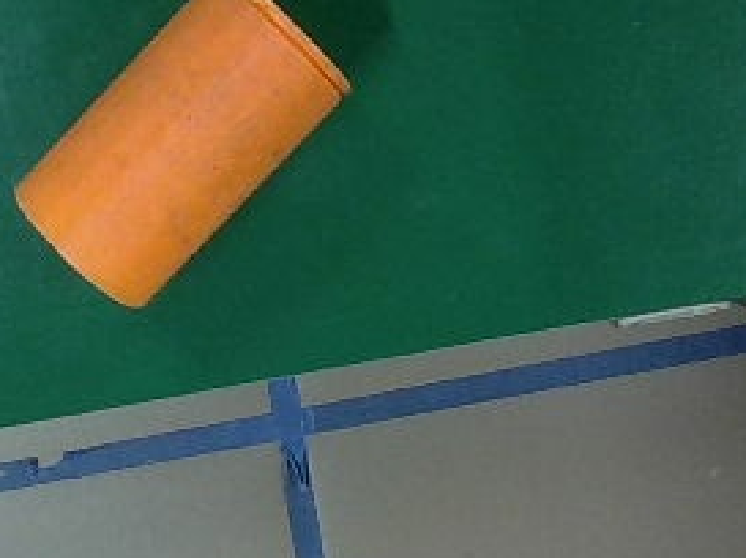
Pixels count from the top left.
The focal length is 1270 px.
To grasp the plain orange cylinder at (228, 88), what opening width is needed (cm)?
4.5 centimetres

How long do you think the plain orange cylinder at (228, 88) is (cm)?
8.2 centimetres

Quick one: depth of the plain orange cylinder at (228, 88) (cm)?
31.8 centimetres

